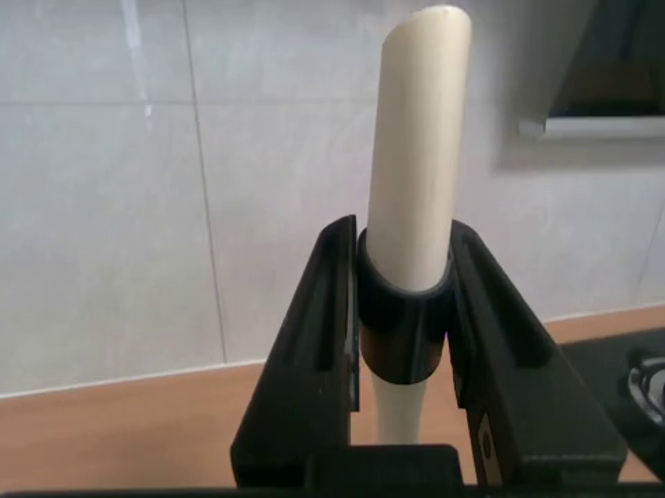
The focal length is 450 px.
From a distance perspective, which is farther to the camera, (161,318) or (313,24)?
(161,318)

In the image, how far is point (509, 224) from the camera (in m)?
0.764

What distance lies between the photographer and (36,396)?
2.077ft

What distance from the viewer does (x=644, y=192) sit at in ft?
2.660

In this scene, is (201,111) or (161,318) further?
(161,318)

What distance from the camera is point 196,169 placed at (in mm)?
603

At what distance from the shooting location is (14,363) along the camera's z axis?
2.158ft

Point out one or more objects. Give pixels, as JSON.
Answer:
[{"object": "handle", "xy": [417, 139]}]

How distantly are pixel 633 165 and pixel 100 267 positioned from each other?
34.94 inches

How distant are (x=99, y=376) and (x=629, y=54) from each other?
0.865 metres

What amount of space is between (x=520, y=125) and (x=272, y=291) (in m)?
0.441

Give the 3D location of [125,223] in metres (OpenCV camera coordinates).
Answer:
(-0.271, -0.033, 0.612)

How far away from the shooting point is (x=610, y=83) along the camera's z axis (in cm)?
57.8

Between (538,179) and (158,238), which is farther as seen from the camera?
(538,179)

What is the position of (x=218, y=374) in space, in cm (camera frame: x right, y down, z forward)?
(-17.0, 18.8, 68.7)

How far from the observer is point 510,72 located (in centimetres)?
65.3

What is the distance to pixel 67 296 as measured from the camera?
635mm

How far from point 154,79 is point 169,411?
424 millimetres
